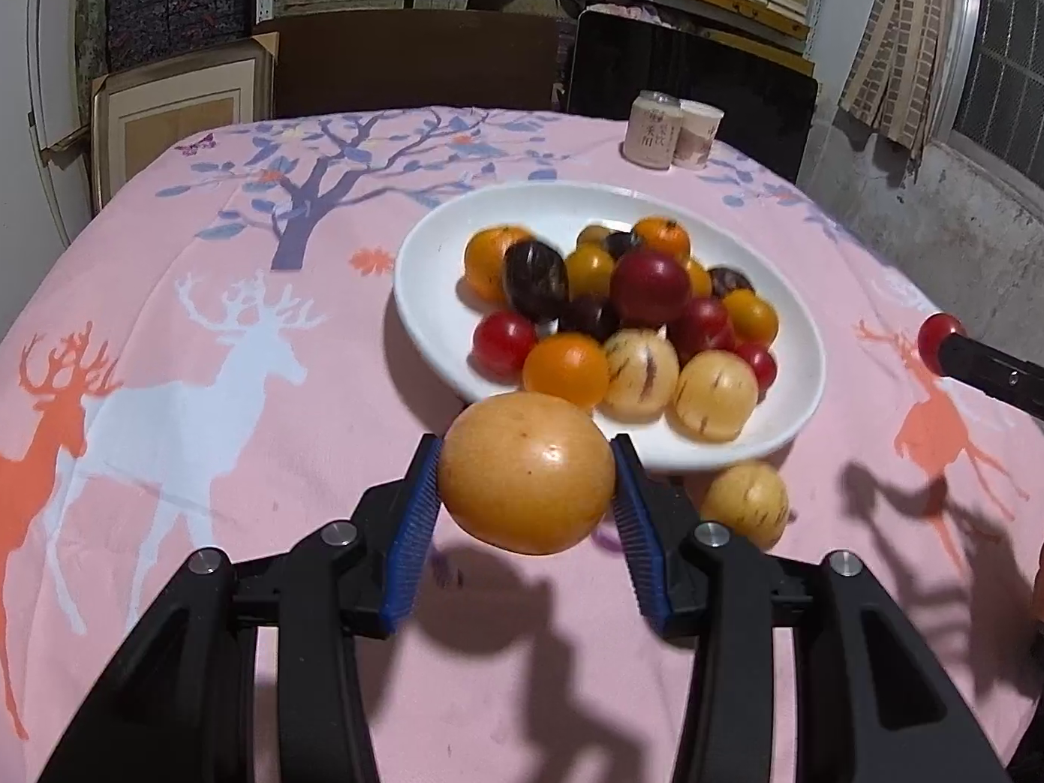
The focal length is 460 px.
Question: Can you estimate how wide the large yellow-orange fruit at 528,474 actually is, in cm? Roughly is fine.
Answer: 4 centimetres

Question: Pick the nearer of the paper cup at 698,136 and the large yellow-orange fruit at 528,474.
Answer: the large yellow-orange fruit

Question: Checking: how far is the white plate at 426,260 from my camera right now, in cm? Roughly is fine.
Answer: 26 centimetres

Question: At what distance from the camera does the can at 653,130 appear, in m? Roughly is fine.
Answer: 0.51 metres

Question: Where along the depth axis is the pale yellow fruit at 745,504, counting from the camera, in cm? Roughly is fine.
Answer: 15 centimetres

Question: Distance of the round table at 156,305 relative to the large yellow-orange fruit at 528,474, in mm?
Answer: 267 millimetres

